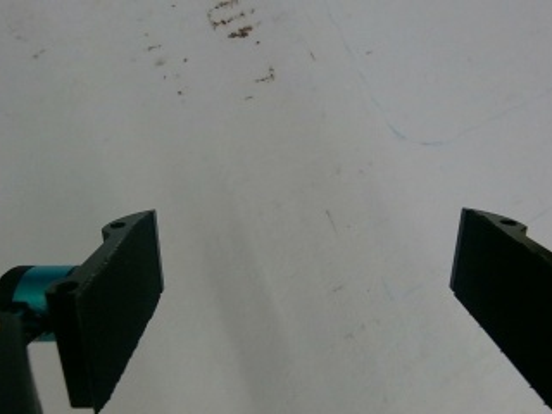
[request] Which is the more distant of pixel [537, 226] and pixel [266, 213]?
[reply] Pixel [537, 226]
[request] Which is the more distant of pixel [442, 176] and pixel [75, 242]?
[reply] Pixel [442, 176]
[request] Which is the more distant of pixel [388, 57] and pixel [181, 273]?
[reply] Pixel [388, 57]
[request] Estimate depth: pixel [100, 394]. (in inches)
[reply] 2.6 inches
